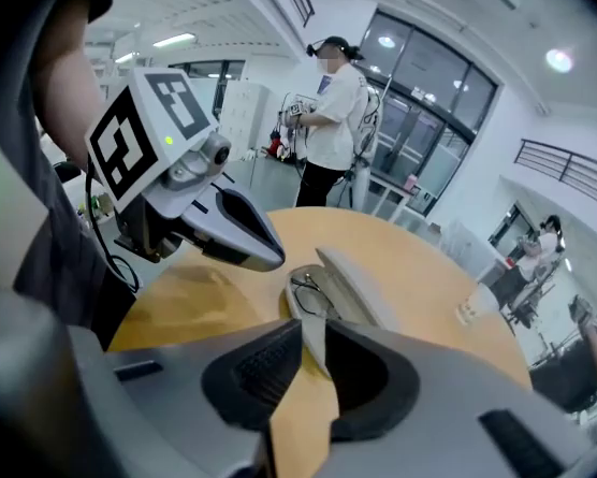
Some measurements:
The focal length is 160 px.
Query: Who is nearer to the camera, point <337, 217> or point <402, 119>?
Result: point <337, 217>
Query: How do point <339, 217> and point <382, 131> compare, which is closer to the camera?
Result: point <339, 217>
Query: Determine whether point <223, 119> or point <213, 351> is closer to the camera.
Result: point <213, 351>
Query: Compute the depth of point <448, 158> in camera coordinates. (Unit: m)
Result: 2.76 meters
